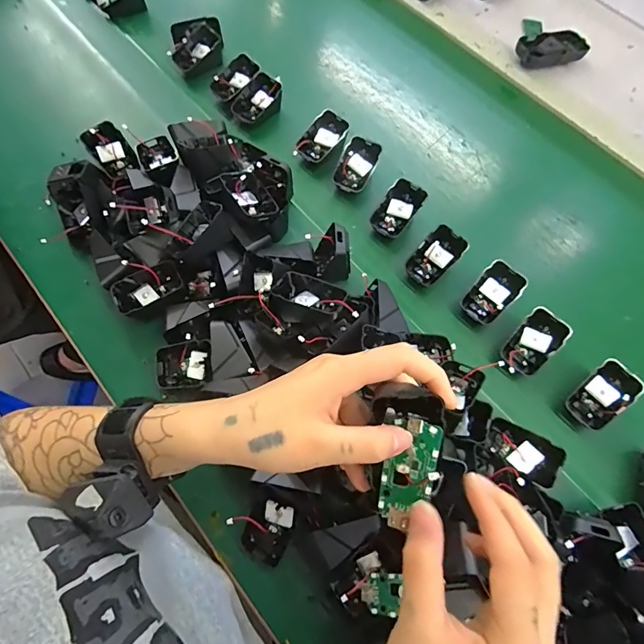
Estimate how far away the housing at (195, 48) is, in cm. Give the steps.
Edge pixels: (196, 18), (196, 77)
Physical span ≈ 8.5 cm
Span in the image = 77 − 18 = 59 px
Focal length ≈ 420 px
Distance = focal length × physical span ÷ span in the image = 420 × 8.5 ÷ 59 = 60.5 cm
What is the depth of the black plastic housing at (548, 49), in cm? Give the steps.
Edge pixels: (516, 55), (587, 43)
Physical span ≈ 11.1 cm
Span in the image = √((587 − 516)² + (55 − 43)²) = 72 px
Distance = focal length × physical span ÷ span in the image = 420 × 11.1 ÷ 72 = 64.8 cm
